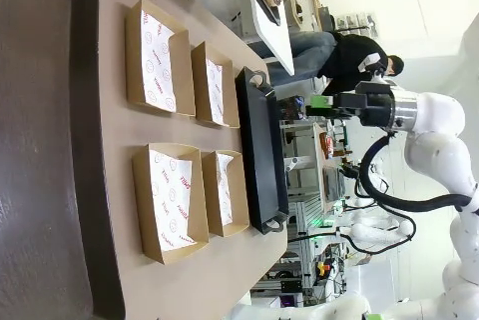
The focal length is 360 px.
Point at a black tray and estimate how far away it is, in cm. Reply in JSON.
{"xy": [254, 136], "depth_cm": 85.9}
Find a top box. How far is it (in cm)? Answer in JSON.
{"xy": [157, 41], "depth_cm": 47.0}
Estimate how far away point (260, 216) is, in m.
0.79
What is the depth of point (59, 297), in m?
0.28
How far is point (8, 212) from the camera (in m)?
0.24
